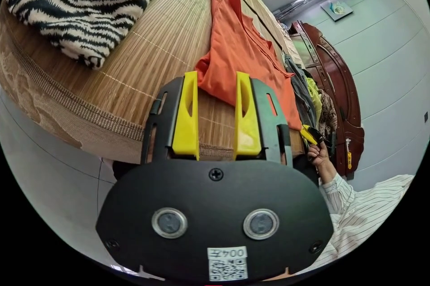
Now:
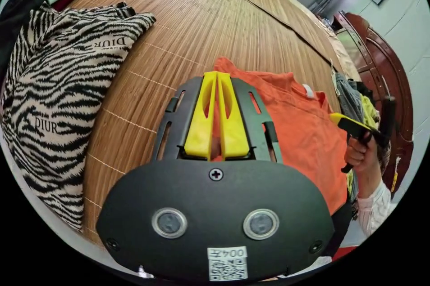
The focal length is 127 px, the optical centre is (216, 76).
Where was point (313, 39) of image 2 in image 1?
[270, 28]
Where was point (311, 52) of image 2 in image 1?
[267, 33]
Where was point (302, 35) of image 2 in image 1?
[262, 21]
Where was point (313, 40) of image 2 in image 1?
[270, 29]
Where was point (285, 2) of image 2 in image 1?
out of view
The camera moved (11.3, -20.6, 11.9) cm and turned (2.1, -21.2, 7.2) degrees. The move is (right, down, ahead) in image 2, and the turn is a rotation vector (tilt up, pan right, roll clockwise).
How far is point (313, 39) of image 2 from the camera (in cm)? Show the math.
Match in image 1: (270, 28)
Lens distortion: too large to triangulate
Estimated depth ≈ 63.7 cm
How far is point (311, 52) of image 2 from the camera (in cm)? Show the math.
Match in image 1: (267, 33)
Lens distortion: too large to triangulate
Estimated depth ≈ 51.3 cm
